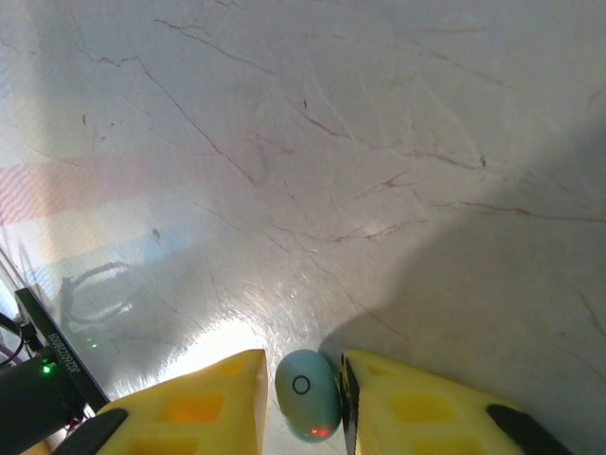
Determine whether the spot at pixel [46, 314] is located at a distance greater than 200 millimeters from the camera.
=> Yep
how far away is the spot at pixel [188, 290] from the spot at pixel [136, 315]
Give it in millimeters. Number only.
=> 59
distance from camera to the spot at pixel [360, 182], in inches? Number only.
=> 3.0
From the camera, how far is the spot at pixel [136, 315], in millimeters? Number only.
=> 178
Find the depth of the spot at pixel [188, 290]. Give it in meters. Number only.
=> 0.136
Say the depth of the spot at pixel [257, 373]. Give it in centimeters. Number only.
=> 7.8
